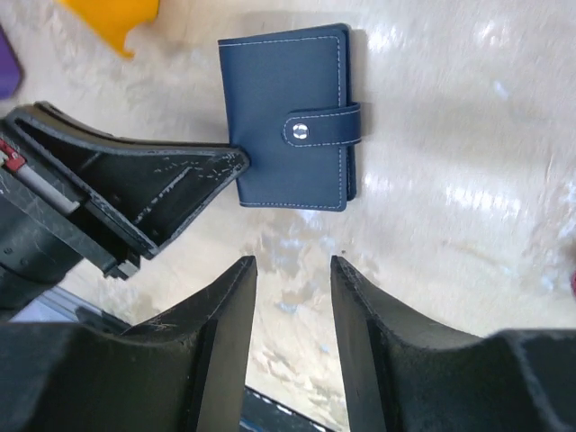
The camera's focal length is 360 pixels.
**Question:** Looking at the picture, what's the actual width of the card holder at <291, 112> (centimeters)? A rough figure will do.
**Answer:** 8 cm

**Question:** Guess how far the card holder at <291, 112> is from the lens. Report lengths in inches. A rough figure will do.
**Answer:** 8 in

